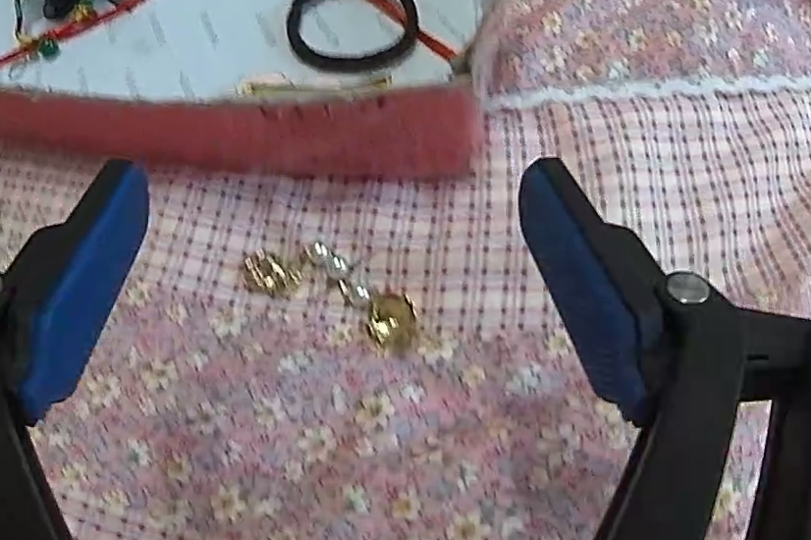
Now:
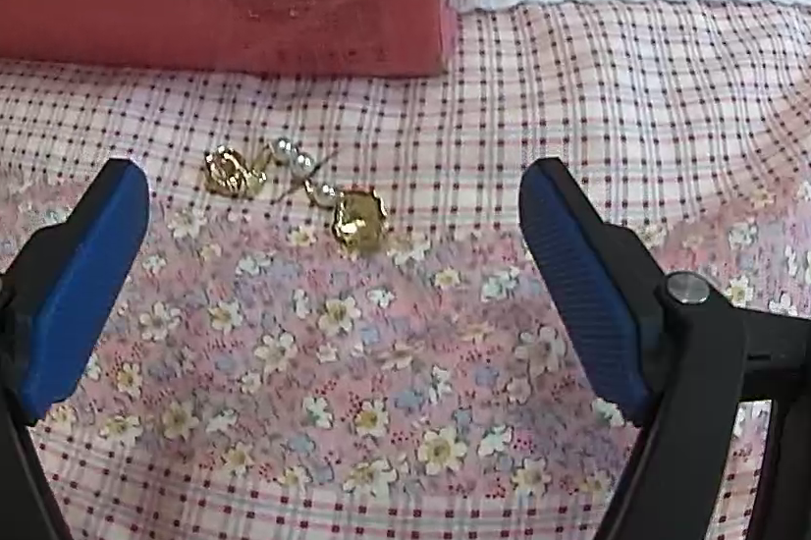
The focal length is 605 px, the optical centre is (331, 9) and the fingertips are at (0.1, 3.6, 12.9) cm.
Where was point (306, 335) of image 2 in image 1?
[344, 429]
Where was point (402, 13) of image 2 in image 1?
[434, 128]
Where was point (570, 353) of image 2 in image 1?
[585, 447]
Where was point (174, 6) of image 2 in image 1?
[212, 119]
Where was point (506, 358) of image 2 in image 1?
[527, 452]
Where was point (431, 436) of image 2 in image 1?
[459, 519]
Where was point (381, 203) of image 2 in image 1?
[413, 305]
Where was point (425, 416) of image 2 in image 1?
[454, 502]
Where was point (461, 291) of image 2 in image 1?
[487, 387]
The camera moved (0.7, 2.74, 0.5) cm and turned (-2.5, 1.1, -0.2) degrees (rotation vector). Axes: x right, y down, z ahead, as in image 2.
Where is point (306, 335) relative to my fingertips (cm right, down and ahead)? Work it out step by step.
Same point in image 1: (344, 429)
Lens distortion: too large to triangulate
Depth by eye ≈ 14.0 cm
Right of the camera ≈ -0.6 cm
Down from the camera ≈ 8.4 cm
Offset = (right, down, depth) - fingertips = (-0.6, 8.4, 14.0) - (0.1, 3.6, 12.9) = (-0.7, 4.8, 1.1) cm
Between the fingers? no
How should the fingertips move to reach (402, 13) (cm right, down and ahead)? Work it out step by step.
Same point in image 1: (434, 128)
Lens distortion: small
Corrected for the turn = (434, 128) rotated by (2.5, -1.1, 0.2) degrees = (421, 101)
Shift in y = 101 - 13 = 88 px
Pixels from centre = 101 - 9 = 92 px
Depth = (focal length * move down - pixels from centre * move ahead) / shift = (605 * 2.74 - 92 * 0.5) / 88 = (1657.7 - 46) / 88 = 1611.7 / 88 = 18.3 cm
Right of the camera = (x - centre x) * depth / focal length = (402 - 331) * 18.3 / 605 = 2.1 cm
Down from the camera = (y - centre y) * depth / focal length = (13 - 9) * 18.3 / 605 = 0.1 cm
Offset = (right, down, depth) - fingertips = (2.1, 0.1, 18.3) - (0.1, 3.6, 12.9) = (2.0, -3.5, 5.4) cm
Between the fingers? no
